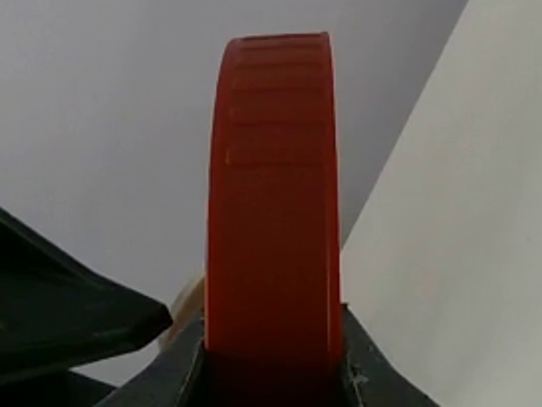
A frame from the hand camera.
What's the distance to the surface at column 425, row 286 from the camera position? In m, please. Around 0.649 metres.
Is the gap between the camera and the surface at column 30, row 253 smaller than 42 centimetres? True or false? True.
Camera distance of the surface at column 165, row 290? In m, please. The camera is 0.881 metres from the surface at column 165, row 290.
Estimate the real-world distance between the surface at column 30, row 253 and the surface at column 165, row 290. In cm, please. Roughly 67.3 centimetres.
